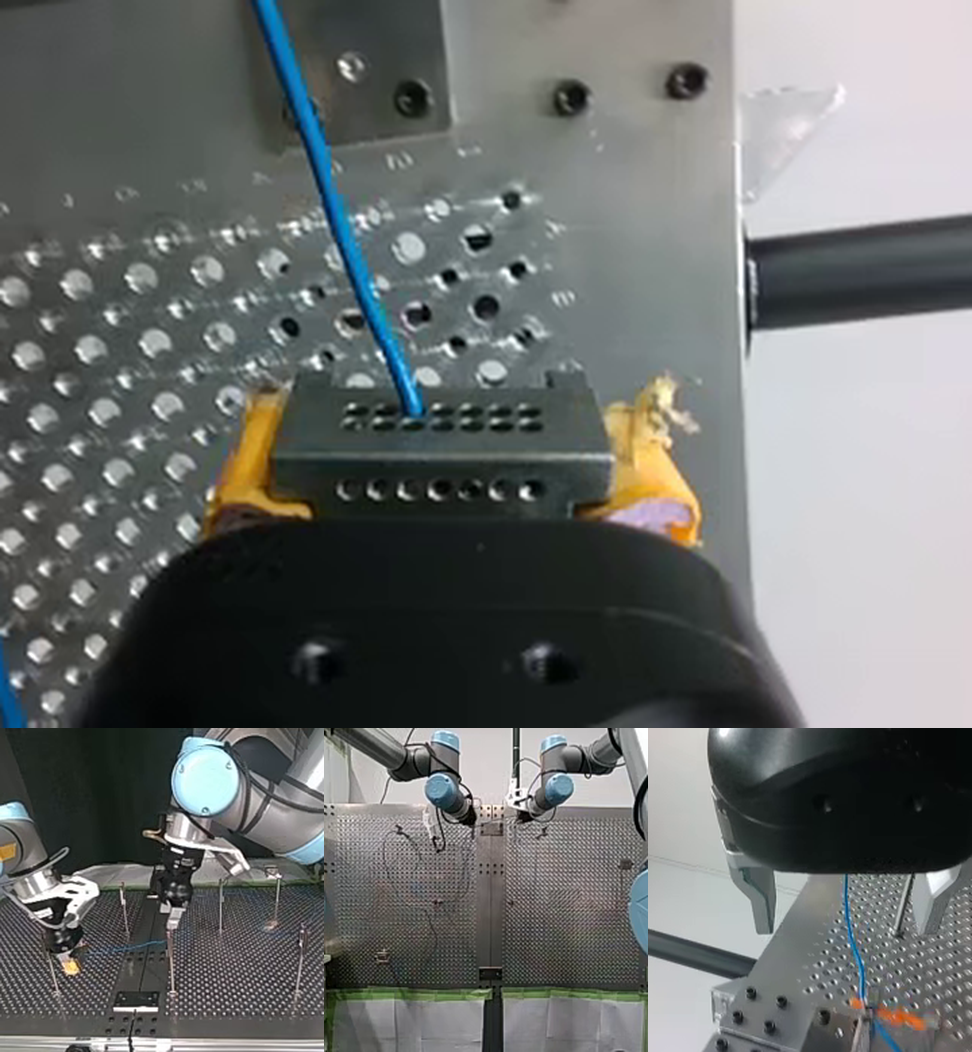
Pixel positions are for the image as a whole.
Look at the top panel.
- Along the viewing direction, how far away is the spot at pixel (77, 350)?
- 27.4 centimeters
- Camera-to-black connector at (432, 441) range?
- 11.5 centimeters
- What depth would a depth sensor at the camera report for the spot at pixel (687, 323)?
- 26.7 centimeters
